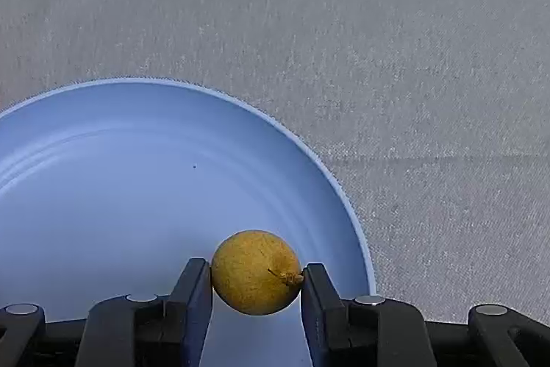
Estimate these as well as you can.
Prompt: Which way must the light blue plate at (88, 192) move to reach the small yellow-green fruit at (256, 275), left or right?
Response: right

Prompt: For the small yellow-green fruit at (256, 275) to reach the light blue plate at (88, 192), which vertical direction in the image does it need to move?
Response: up

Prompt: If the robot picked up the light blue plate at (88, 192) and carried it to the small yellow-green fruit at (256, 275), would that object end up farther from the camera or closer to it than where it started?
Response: closer

